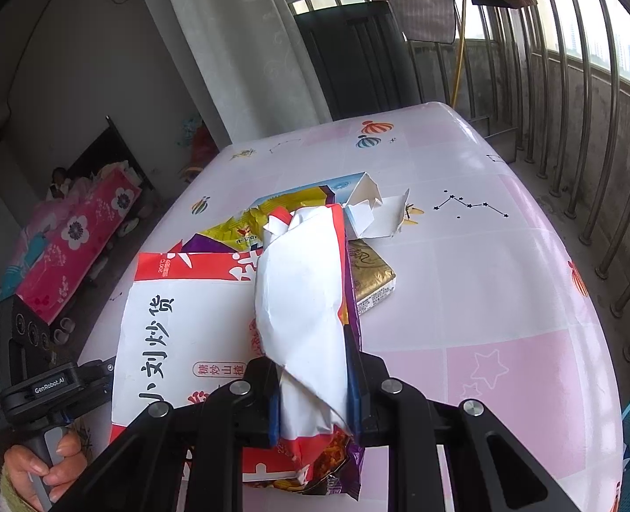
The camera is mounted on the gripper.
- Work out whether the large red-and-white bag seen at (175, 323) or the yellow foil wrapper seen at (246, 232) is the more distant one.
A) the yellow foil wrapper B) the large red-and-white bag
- A) the yellow foil wrapper
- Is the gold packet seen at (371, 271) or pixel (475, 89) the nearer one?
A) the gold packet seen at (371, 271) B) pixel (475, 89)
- A) the gold packet seen at (371, 271)
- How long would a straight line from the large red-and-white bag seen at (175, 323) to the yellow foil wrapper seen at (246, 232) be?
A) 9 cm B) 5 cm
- A) 9 cm
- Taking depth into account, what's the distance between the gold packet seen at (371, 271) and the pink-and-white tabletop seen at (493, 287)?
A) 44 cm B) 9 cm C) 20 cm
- B) 9 cm
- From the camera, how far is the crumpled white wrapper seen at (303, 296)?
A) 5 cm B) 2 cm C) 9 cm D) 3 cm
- C) 9 cm
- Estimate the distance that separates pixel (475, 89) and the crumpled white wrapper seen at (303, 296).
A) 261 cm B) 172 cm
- B) 172 cm
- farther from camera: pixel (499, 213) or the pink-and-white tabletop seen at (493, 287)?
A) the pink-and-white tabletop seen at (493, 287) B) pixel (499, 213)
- B) pixel (499, 213)
